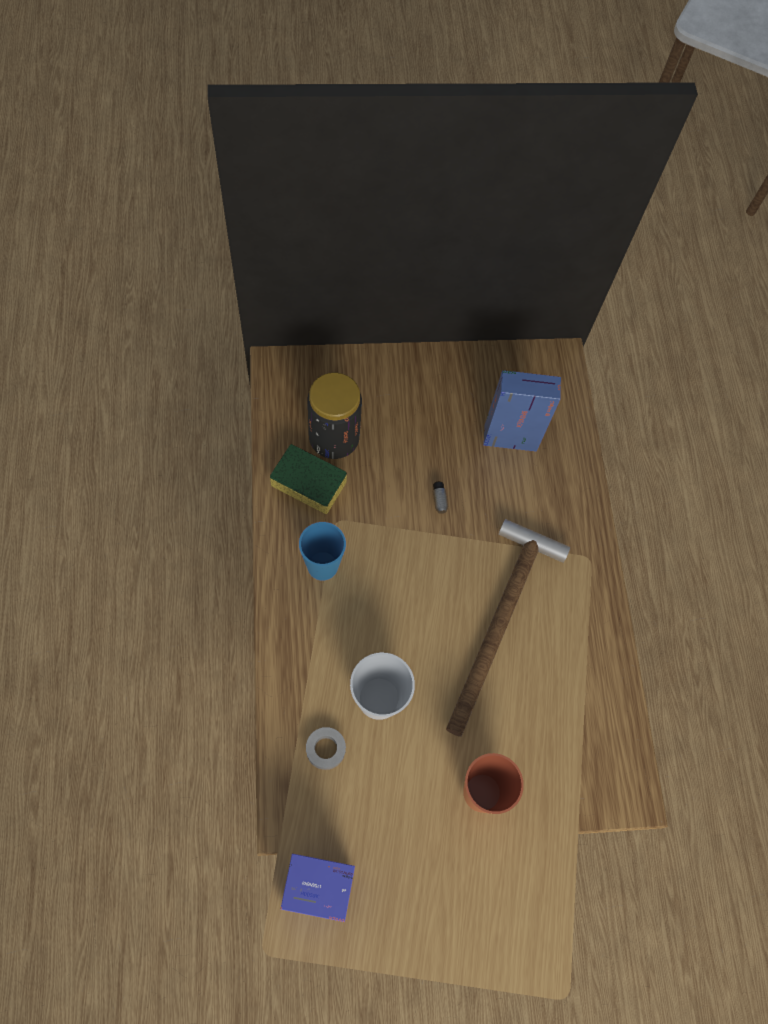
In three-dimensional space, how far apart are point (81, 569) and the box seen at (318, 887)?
1.28 m
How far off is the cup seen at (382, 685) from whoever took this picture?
1.37 m
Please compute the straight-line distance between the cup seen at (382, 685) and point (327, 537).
0.23 m
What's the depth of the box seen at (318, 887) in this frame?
1.14 m
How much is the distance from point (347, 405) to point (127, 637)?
1.03 m
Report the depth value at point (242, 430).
2.37 m
